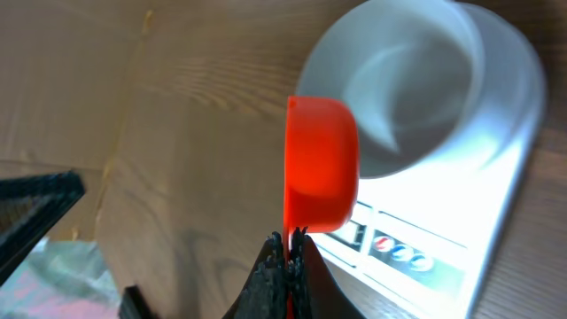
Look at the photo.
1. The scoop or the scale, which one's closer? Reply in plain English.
The scoop is in front.
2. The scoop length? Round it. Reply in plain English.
It's about 0.05 m long.
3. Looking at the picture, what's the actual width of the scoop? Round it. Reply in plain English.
Approximately 0.03 m.
